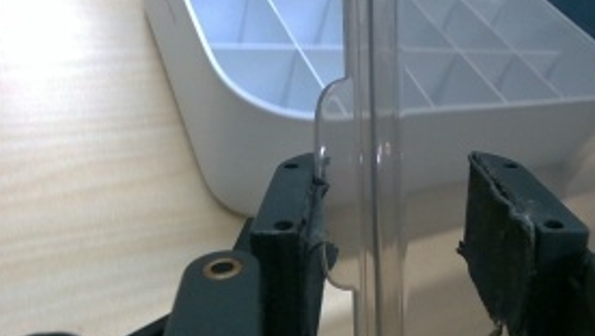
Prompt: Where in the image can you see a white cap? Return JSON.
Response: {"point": null}

Prompt: Point (164, 102) is it farther from camera than point (328, 313)? Return JSON.
Response: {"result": true}

Prompt: Does this frame include the white compartment tray? Return JSON.
Response: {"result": true}

